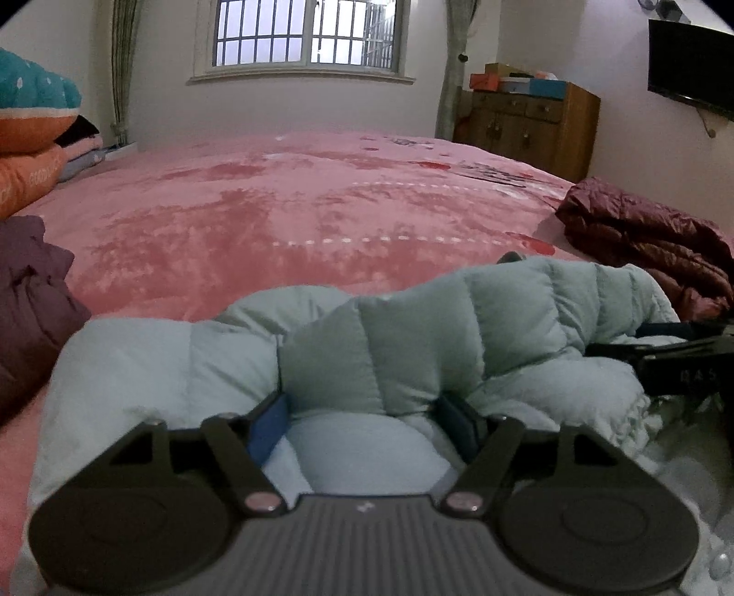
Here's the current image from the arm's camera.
the point at x=309, y=102 camera range:
1.89 metres
3D distance between the point at x=309, y=102 and the point at x=502, y=470:
2.39 metres
the point at x=567, y=174 distance to camera:
1.52 metres
the point at x=567, y=174 to the point at x=518, y=80 straight line:
0.69 metres
